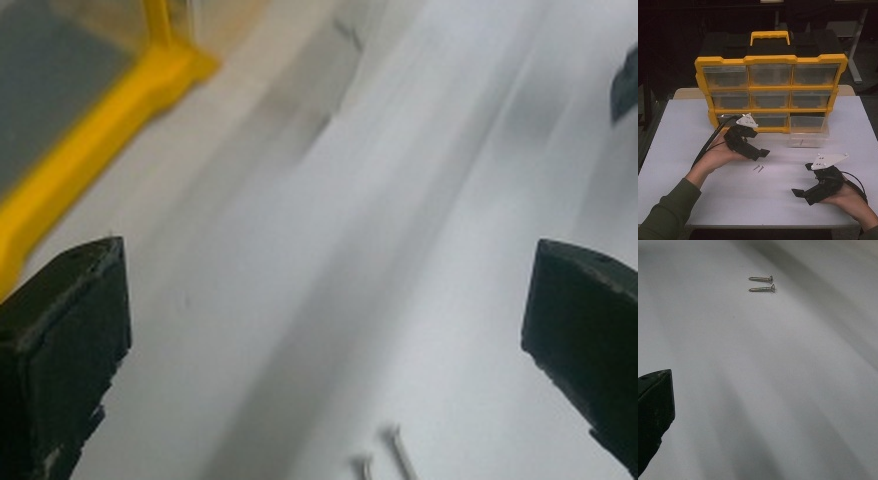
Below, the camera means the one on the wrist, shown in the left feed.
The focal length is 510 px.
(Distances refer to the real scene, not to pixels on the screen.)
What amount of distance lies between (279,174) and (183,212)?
0.144ft

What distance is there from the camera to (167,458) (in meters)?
0.159

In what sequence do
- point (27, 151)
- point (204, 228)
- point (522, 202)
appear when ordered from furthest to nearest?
point (522, 202) → point (204, 228) → point (27, 151)

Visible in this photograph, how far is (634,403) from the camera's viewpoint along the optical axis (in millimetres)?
75

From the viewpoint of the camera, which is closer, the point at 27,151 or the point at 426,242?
the point at 27,151

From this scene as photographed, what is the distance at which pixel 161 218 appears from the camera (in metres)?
0.198

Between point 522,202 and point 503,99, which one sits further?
point 503,99

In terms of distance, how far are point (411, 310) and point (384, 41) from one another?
145 millimetres

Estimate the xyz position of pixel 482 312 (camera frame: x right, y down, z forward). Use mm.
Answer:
(62, 28, 198)

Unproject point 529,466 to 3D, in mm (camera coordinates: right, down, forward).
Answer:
(69, 75, 174)

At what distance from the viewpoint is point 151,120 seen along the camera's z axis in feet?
0.720

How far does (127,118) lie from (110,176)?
2.7 centimetres

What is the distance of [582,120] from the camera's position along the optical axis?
252mm

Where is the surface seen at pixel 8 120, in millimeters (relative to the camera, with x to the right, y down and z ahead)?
(-97, -37, 150)

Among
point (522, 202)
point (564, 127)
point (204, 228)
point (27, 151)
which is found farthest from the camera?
point (564, 127)

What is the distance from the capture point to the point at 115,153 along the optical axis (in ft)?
0.686

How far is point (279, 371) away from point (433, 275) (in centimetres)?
7.2

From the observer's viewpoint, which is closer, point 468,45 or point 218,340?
point 218,340

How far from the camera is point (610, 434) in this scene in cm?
7.9

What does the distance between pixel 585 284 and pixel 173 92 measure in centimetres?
17.5

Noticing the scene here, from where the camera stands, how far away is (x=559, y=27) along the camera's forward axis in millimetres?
282

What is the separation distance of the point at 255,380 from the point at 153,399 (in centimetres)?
3.5

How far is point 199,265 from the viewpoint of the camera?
19.2cm
